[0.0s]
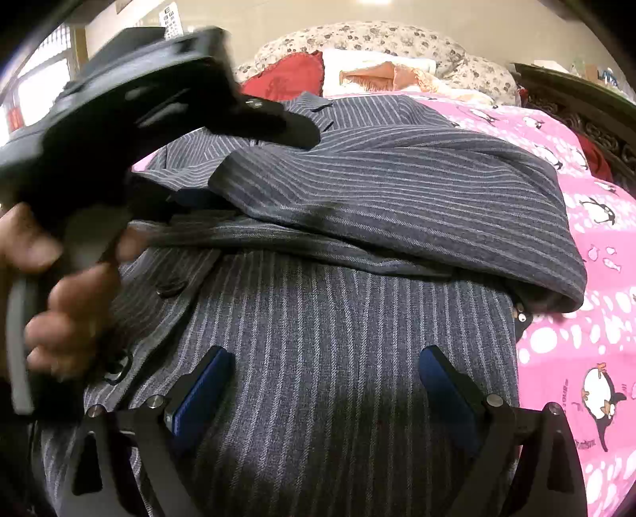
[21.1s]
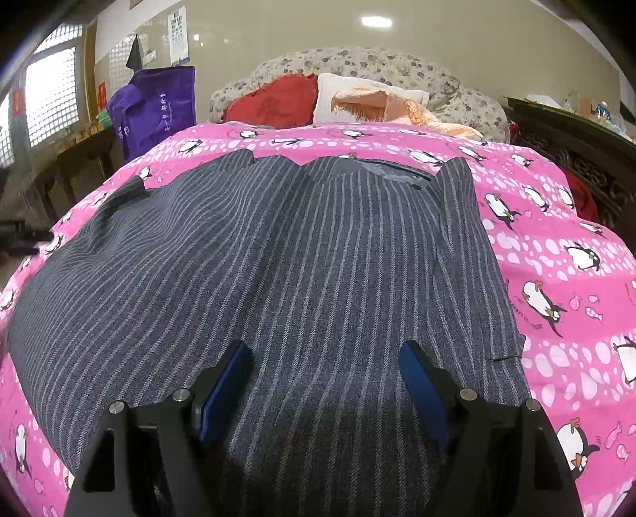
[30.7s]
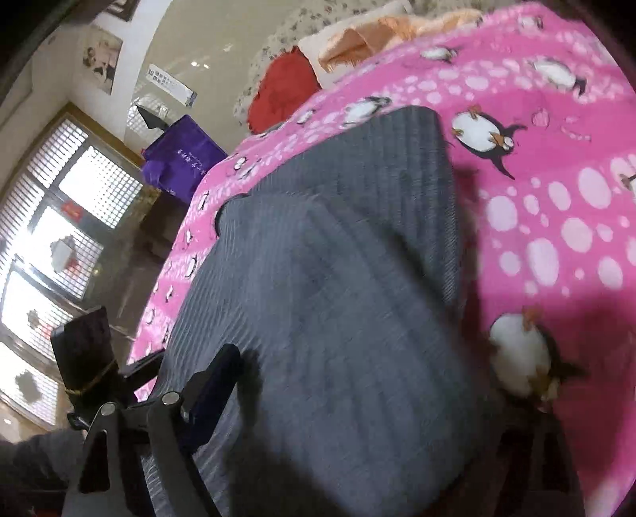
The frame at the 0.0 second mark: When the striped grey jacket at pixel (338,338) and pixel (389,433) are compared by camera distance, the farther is the striped grey jacket at pixel (338,338).
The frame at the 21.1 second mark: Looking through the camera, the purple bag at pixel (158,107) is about 49 centimeters away.
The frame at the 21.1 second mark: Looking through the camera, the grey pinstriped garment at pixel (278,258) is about 15 centimeters away.
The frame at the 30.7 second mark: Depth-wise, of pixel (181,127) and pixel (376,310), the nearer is pixel (376,310).
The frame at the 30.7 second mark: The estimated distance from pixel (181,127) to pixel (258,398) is 92 centimeters.
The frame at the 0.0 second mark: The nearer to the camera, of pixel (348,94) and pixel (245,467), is pixel (245,467).
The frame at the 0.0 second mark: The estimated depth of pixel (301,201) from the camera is 14 centimeters.
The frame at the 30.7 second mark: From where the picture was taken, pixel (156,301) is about 53 centimeters away.
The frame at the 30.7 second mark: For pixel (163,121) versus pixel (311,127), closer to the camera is pixel (311,127).
